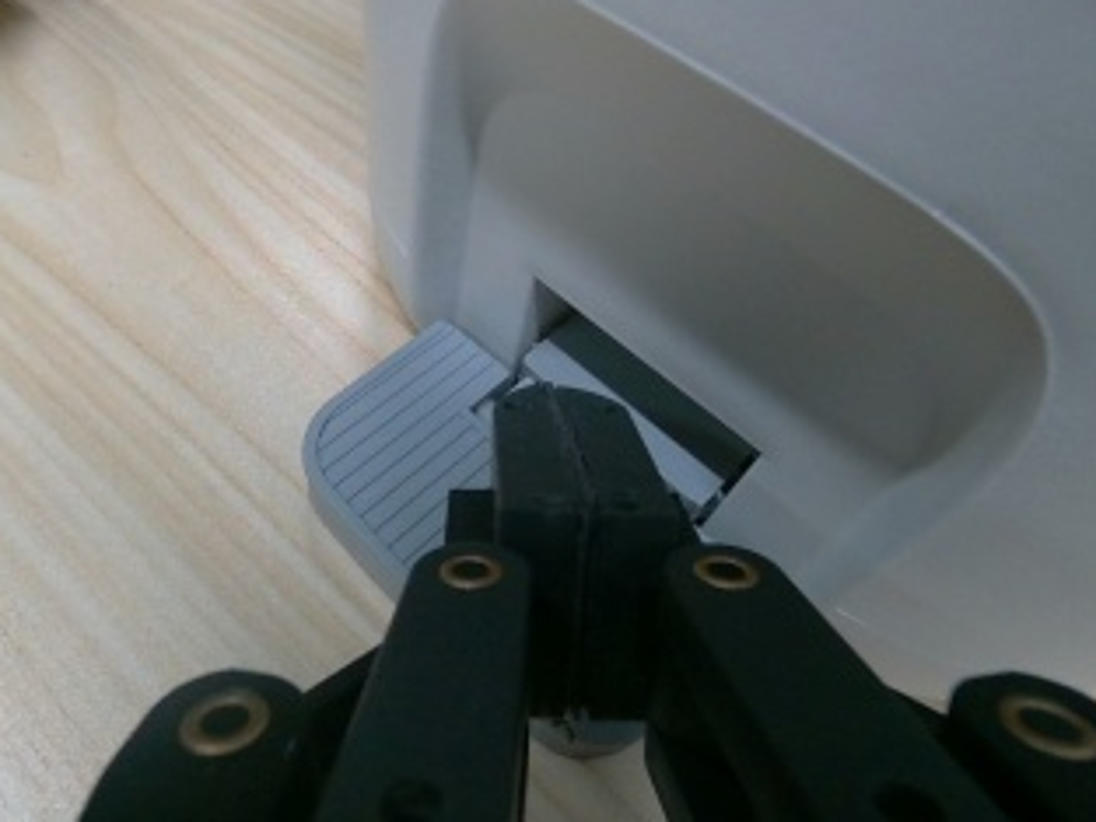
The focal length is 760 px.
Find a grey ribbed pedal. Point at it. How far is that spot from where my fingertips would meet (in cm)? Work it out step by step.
Where the fingertips would meet: at (545, 460), depth ~ 11.2 cm
Grey ribbed pedal: at (397, 449), depth ~ 11.3 cm
Forward = object depth - fingertip depth = 11.3 - 11.2 = 0.1 cm
Right of the fingertips ~ -2.2 cm
Down from the fingertips ~ -0.2 cm
Distance = sqrt(forward**2 + right**2 + down**2) = sqrt(0.1**2 + (-2.2)**2 + (-0.2)**2) = 2.2 cm
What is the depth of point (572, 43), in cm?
7.3
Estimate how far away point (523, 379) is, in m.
0.124
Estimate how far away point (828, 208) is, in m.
0.065
